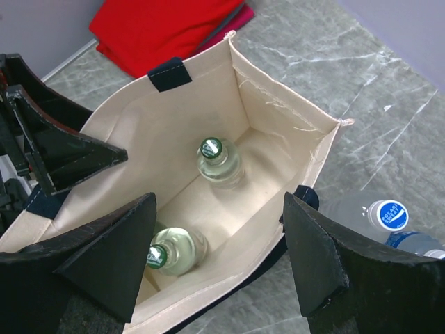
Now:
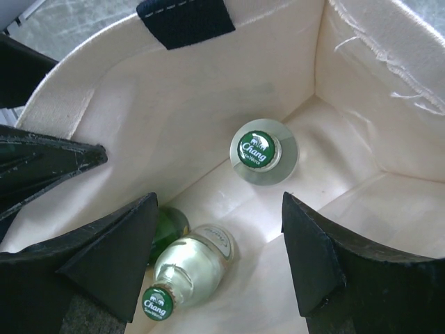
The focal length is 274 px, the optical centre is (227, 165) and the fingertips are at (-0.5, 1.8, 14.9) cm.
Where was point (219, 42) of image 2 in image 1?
[184, 88]
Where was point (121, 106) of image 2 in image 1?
[132, 126]
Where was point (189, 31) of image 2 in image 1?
[170, 82]
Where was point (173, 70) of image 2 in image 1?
[160, 105]
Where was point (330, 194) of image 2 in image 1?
[271, 193]
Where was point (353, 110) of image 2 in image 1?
[273, 131]
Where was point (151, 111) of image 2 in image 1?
[146, 131]
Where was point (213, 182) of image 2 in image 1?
[187, 197]
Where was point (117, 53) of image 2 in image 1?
[135, 94]
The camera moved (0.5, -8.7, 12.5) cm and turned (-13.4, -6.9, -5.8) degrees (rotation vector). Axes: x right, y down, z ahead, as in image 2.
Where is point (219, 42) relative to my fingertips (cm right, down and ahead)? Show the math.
In image 1: (184, 88)
Lens distortion: small
Without the rotation = (184, 88) rotated by (13.4, 6.9, 5.8) degrees = (227, 11)
Disparity in y = 11 - 42 = -31 px
Pixels from centre = 11 - 165 = -154 px
Depth = (focal length × move down - pixels from centre × move ahead) / disparity = (274 × (-8.7) - (-154) × 12.5) / (-31) = (-2383.8 - (-1925)) / (-31) = -458.8 / (-31) = 14.8 cm
Right of the camera = (x - centre x) × depth / focal length = (219 - 227) × 14.8 / 274 = -0.4 cm
Down from the camera = (y - centre y) × depth / focal length = (42 - 165) × 14.8 / 274 = -6.6 cm
From the fingertips = (right, down, depth) - fingertips = (-0.4, -6.6, 14.8) - (-0.5, 1.8, 14.9) = (0.1, -8.4, -0.1) cm
Between the fingers? no
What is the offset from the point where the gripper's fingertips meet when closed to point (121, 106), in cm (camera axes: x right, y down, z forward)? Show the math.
In image 1: (132, 126)
Lens distortion: small
Without the rotation = (132, 126) rotated by (13.4, 6.9, 5.8) degrees = (171, 51)
Disparity in y = 51 - 106 = -55 px
Pixels from centre = 51 - 165 = -114 px
Depth = (focal length × move down - pixels from centre × move ahead) / disparity = (274 × (-8.7) - (-114) × 12.5) / (-55) = (-2383.8 - (-1425)) / (-55) = -958.8 / (-55) = 17.4 cm
Right of the camera = (x - centre x) × depth / focal length = (121 - 227) × 17.4 / 274 = -6.7 cm
Down from the camera = (y - centre y) × depth / focal length = (106 - 165) × 17.4 / 274 = -3.7 cm
From the fingertips = (right, down, depth) - fingertips = (-6.7, -3.7, 17.4) - (-0.5, 1.8, 14.9) = (-6.2, -5.5, 2.5) cm
Between the fingers? no
